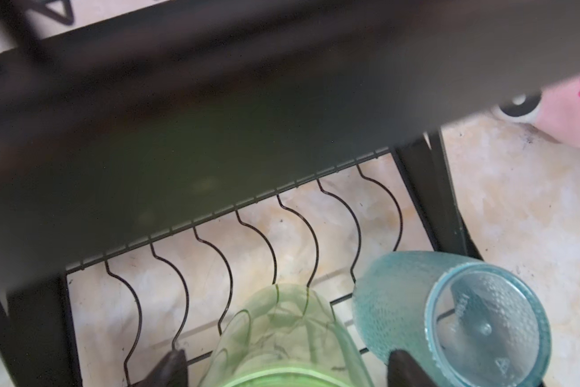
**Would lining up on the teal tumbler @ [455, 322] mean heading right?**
yes

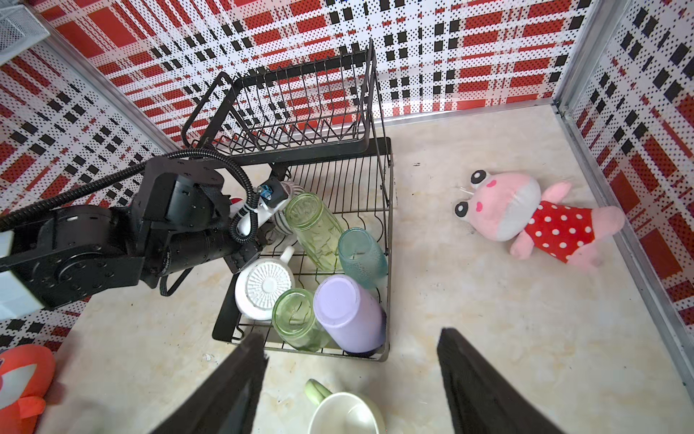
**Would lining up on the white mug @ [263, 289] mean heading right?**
no

